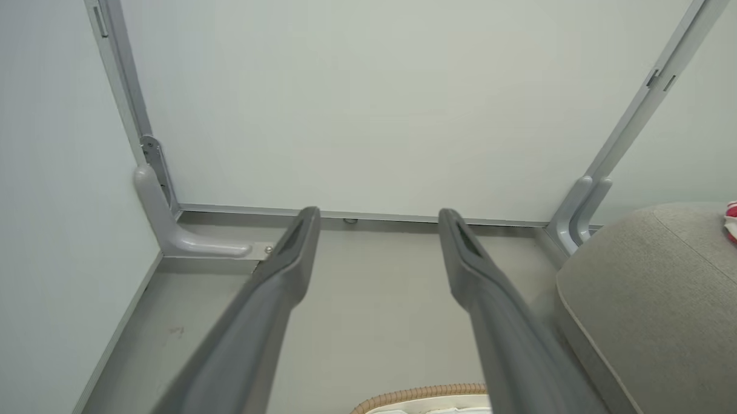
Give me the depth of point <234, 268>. The range from the camera to point <234, 268> is 24.8 inches.
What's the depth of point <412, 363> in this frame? The picture puts point <412, 363> at a depth of 21.0 inches.
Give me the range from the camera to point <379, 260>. Point <379, 260> has a depth from the camera of 28.0 inches.
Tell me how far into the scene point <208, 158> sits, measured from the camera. The distance between the lens and point <208, 158> is 22.6 inches.
